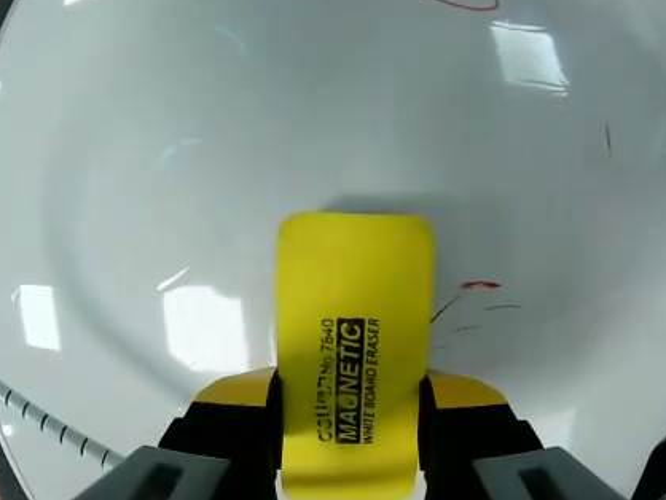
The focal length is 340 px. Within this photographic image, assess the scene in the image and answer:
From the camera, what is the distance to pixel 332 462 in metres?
0.090

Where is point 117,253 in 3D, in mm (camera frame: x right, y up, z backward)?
(-100, -3, -132)

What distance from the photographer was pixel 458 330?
0.412 ft

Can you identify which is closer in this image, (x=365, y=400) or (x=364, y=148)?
(x=365, y=400)

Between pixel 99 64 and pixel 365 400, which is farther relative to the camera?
pixel 99 64

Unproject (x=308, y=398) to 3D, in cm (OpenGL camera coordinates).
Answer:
(-0.8, -4.4, -9.2)

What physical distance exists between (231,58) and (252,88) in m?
0.021

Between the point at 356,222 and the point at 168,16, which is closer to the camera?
the point at 356,222

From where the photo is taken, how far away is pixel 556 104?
122 mm

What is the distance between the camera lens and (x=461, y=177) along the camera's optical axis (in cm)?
12.5

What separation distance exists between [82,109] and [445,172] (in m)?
0.188

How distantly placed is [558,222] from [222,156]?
147 millimetres

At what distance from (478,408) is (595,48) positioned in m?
0.194

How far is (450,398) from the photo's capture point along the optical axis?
0.082 meters

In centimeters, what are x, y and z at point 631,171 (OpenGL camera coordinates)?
(15.6, 3.8, -12.0)

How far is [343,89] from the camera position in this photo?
127mm

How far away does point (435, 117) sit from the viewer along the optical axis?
0.410 ft

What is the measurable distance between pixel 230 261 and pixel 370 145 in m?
0.072

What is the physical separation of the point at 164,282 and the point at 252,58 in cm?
10.5

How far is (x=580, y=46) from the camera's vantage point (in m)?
0.120

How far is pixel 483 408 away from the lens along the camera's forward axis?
7.5 cm
